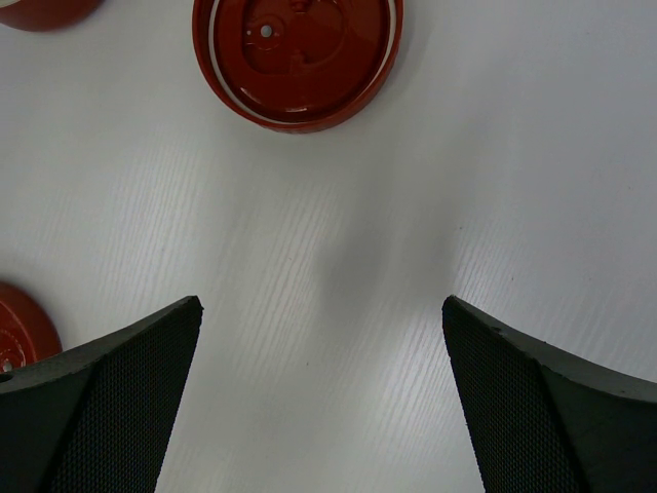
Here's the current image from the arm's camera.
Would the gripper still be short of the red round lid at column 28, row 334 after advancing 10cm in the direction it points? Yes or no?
no

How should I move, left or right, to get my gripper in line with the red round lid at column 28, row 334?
left

